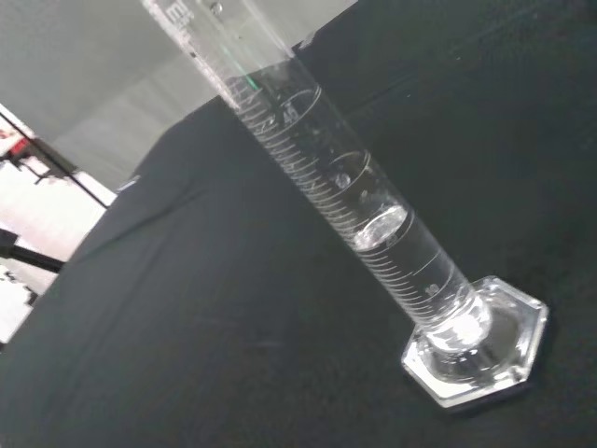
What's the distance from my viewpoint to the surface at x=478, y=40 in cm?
45.6 cm

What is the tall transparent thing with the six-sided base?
A graduated cylinder.

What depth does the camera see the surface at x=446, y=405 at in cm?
22.6 cm

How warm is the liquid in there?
I can't tell the liquid's temperature from a photo.

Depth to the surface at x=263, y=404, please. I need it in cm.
30.1 cm

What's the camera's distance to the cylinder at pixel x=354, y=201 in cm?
19.5 cm

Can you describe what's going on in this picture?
A clear measuring vessel with some colorless liquid in it stands on a dark, cloth-like surface, and the view is tilted. Behind it is a plain grey backdrop, with a brighter, cluttered area visible at the left edge.

